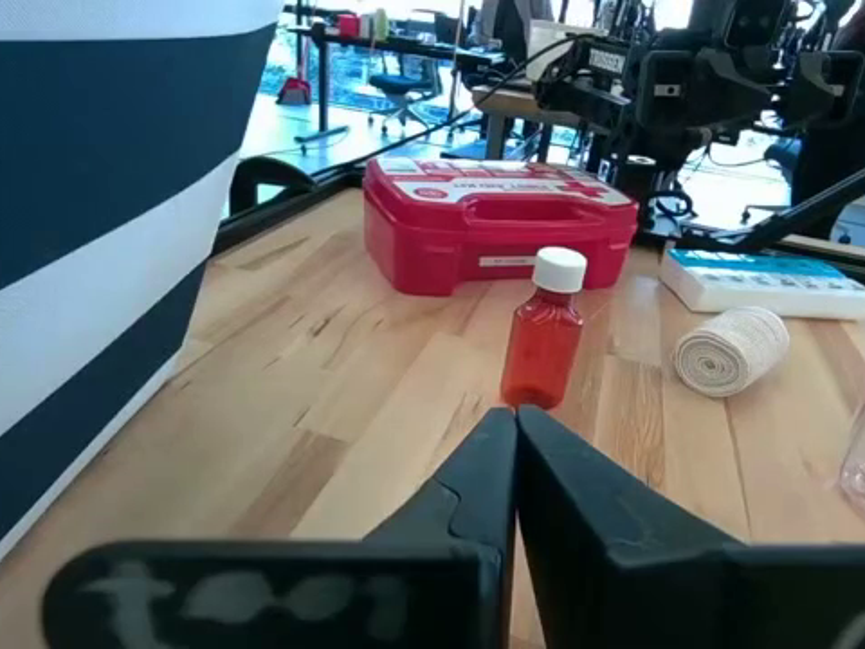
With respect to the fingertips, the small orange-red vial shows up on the right side of the frame.
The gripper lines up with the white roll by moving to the right.
